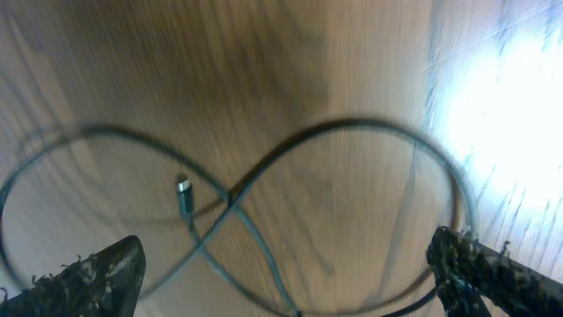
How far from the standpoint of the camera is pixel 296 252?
215 mm

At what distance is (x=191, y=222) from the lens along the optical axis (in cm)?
22.5

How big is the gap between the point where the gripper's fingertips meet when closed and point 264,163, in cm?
9.5

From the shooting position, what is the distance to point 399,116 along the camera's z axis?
152mm

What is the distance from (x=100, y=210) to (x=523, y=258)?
312mm

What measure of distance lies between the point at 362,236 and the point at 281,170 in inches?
2.86

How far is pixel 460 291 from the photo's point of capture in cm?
7.4

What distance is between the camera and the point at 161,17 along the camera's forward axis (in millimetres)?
155

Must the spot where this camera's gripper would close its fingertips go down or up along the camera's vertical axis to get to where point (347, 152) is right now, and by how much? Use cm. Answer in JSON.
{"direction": "up", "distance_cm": 3.7}

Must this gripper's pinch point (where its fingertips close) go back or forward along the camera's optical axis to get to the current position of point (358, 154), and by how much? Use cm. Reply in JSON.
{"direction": "forward", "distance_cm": 7.2}

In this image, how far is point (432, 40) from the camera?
132mm

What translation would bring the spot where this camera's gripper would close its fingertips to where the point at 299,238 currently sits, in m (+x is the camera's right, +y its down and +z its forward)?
(0.015, 0.024, 0.113)

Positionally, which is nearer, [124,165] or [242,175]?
[242,175]

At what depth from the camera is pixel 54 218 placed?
26.5cm

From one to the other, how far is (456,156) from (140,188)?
0.217 meters

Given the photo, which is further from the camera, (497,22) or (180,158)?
(180,158)

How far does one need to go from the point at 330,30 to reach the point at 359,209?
109mm

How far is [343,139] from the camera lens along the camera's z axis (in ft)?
0.541

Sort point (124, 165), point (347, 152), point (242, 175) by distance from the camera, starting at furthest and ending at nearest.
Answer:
point (124, 165)
point (242, 175)
point (347, 152)

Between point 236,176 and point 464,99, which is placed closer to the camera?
point 464,99

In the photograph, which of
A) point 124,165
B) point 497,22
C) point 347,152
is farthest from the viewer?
point 124,165

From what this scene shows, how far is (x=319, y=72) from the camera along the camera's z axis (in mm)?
151

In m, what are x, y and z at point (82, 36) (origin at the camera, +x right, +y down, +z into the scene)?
(-0.119, -0.073, 0.172)

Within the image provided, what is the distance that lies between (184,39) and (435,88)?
0.444 feet

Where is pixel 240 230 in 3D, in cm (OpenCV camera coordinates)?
(-2.9, 5.5, 21.7)

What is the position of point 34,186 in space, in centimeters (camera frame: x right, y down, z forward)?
(-21.5, 2.6, 24.9)
